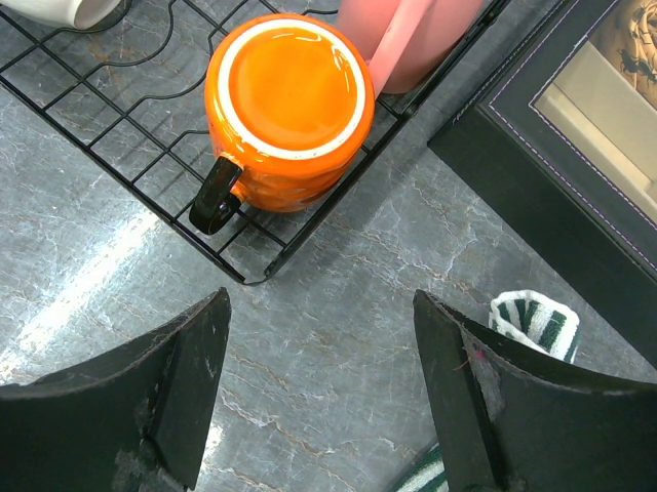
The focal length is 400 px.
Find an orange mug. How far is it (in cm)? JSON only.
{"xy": [291, 96], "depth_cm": 19.3}
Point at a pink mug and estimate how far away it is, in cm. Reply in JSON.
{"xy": [402, 36], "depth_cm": 20.9}
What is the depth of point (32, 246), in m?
0.265
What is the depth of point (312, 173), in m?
0.192
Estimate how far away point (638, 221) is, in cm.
25.1
